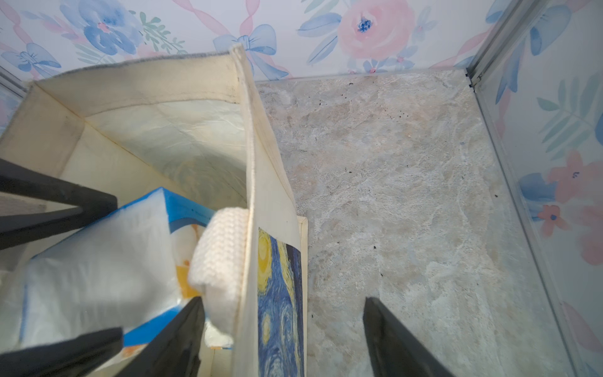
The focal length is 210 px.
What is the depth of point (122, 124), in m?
0.16
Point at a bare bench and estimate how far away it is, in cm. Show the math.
Location: (407, 195)
Endpoints: (309, 248), (514, 211)
Apparent span = √((514 - 309)² + (248 - 211)²) = 208 px
True span ≈ 33.3 cm
Depth = focal length × true span / apparent span = 210 × 33.3 / 208 = 33.6 cm
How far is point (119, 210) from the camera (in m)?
0.12
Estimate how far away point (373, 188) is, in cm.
38.2
